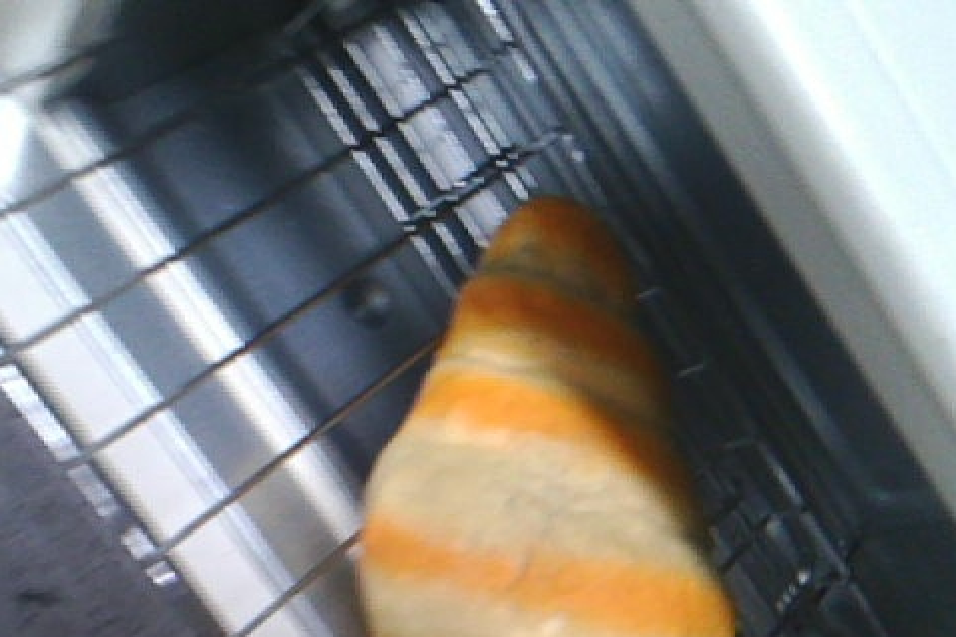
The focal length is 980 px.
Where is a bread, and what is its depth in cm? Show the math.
Location: (535, 547)
Endpoints: (362, 592), (699, 527)
Span in pixels = √((699 - 362)² + (592 - 527)²) = 343 px
Physical span ≈ 6.8 cm
Distance = focal length × physical span / span in pixels = 980 × 6.8 / 343 = 19.4 cm
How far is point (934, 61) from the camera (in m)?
0.137
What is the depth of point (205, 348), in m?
0.249
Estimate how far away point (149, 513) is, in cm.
23.5
